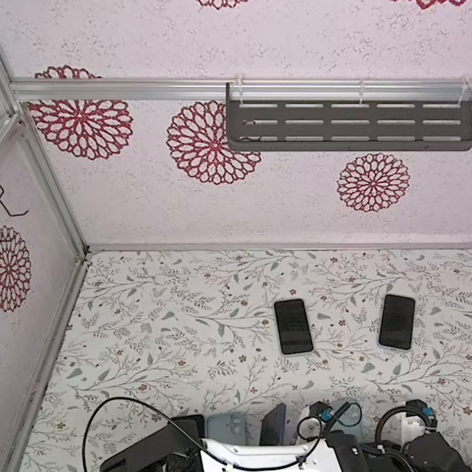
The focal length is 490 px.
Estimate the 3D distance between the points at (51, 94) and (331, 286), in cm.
70.3
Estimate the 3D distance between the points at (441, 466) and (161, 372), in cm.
59.1
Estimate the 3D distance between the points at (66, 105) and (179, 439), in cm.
80.4
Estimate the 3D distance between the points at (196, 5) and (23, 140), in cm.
45.6
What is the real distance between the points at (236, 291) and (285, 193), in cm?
26.3
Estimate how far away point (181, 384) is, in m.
0.990
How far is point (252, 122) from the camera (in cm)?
101.8
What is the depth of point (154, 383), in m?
0.998
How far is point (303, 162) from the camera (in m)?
1.100
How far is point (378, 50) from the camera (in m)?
0.906
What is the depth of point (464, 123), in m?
0.950
